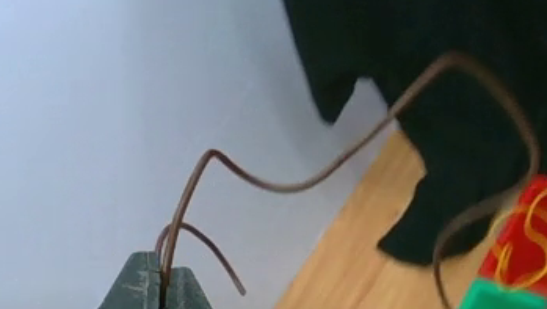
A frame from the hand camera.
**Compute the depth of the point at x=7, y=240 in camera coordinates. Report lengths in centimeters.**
67.9

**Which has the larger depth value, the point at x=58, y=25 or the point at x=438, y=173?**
point at x=438, y=173

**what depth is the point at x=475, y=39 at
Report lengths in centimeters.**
75.8

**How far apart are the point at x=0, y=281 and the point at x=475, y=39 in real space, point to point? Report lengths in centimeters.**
56.4

